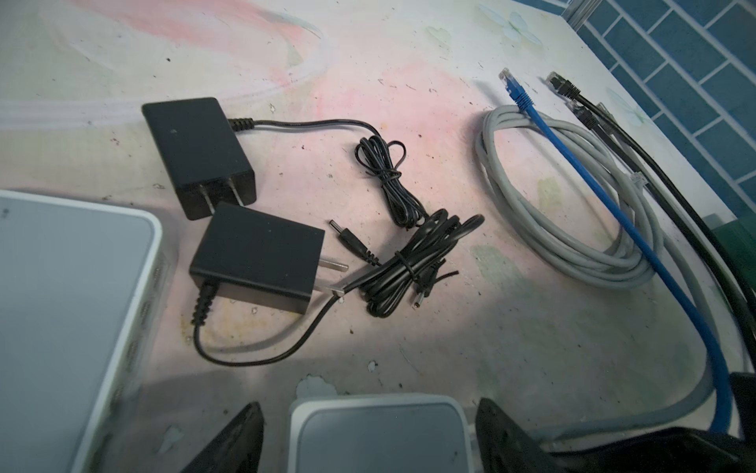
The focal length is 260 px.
From the end effector fingertips to the adapter located at x=211, y=173 it is one hundred seventeen millimetres.
